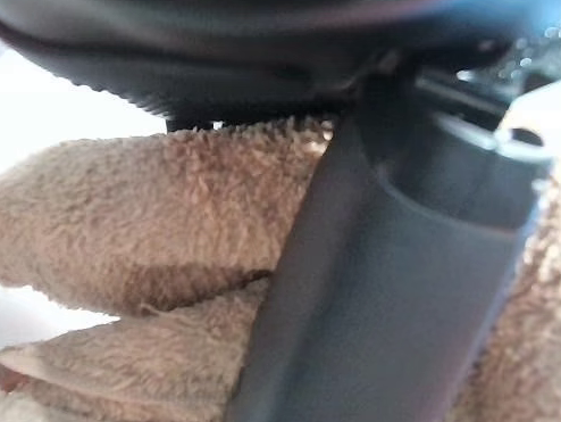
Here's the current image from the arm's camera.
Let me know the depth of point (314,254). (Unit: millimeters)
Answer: Approximately 66 mm.
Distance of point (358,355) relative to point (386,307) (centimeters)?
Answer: Approximately 1.1 cm.
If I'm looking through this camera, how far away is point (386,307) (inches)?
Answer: Approximately 2.4 in.
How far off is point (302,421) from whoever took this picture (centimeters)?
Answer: Approximately 6.8 cm.
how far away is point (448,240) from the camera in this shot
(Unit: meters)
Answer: Approximately 0.058 m.
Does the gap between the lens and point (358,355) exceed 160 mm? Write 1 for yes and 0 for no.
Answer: 0
